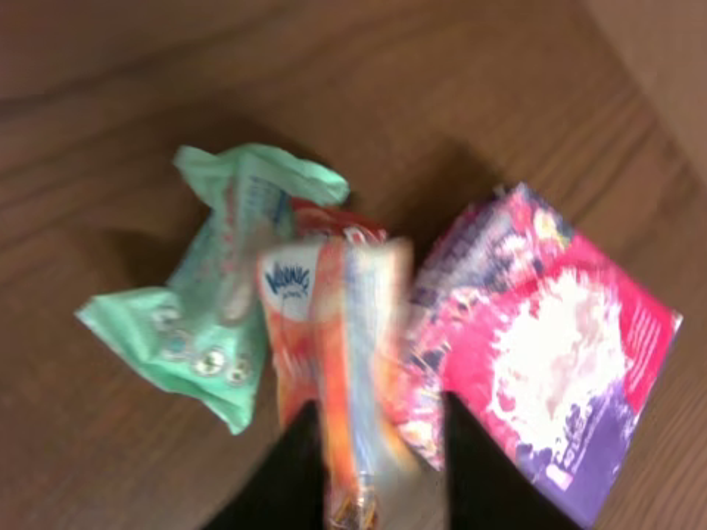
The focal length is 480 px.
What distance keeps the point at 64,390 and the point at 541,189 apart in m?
0.280

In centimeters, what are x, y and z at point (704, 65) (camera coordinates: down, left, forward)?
(-12.9, -22.8, 29.8)

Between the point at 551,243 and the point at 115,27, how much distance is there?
0.245 metres

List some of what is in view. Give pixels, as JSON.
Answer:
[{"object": "orange foil snack packet", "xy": [343, 354]}]

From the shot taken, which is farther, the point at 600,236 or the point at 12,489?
the point at 600,236

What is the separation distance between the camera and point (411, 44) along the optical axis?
0.948 feet

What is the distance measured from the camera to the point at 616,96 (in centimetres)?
32.7

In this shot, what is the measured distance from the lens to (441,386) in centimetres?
19.7

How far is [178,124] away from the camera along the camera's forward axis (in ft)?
0.814

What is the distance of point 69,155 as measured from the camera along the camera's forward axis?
23.1 centimetres

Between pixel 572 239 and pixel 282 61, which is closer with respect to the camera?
pixel 572 239

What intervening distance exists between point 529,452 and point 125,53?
0.893ft

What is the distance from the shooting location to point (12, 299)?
21.6 cm

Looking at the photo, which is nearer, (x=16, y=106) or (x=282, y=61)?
(x=16, y=106)

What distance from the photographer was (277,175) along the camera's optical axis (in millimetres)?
215

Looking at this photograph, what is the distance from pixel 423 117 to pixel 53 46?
0.641 feet

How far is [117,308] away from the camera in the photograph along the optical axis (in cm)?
18.5

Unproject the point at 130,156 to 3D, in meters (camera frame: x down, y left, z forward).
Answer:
(-0.054, 0.110, 0.240)
